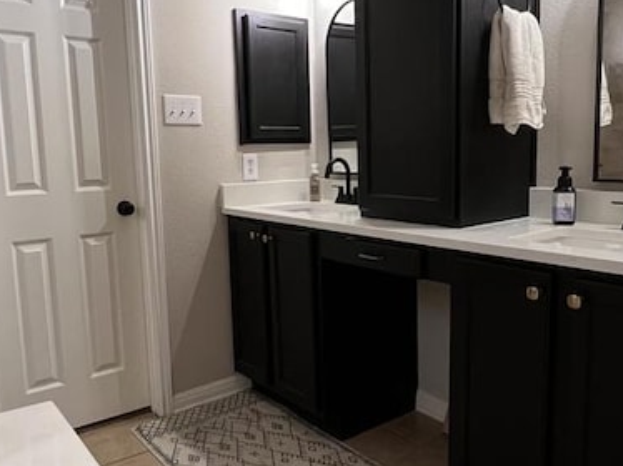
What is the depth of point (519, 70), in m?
1.764
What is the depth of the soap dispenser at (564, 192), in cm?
187.4
